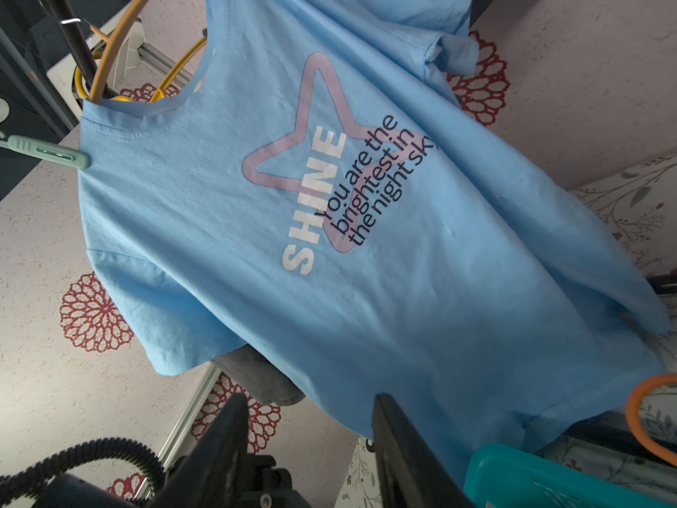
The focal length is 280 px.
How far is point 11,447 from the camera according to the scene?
0.475m

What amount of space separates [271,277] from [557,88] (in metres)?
0.489

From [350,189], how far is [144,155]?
0.203 meters

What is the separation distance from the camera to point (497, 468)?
301 millimetres

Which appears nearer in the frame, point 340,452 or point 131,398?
point 131,398

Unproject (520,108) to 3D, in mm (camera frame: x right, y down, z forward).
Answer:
(292, -221, 489)

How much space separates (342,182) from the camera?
29.3 cm

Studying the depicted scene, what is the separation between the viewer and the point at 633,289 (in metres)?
0.323

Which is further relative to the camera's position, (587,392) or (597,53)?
(597,53)

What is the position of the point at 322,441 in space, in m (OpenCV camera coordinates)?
(-0.043, 0.430, 0.706)

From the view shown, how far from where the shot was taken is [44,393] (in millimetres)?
507

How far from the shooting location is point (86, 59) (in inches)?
11.15

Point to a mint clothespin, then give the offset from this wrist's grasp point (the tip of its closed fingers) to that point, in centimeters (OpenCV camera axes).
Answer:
(39, 150), offset (-25.9, -13.5, 13.0)

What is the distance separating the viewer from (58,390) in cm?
51.7

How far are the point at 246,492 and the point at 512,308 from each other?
309 mm

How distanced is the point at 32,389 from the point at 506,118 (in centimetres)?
99.7

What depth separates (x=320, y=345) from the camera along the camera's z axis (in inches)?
12.26

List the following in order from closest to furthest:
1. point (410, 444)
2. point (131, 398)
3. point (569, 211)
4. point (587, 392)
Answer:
point (410, 444) < point (569, 211) < point (587, 392) < point (131, 398)
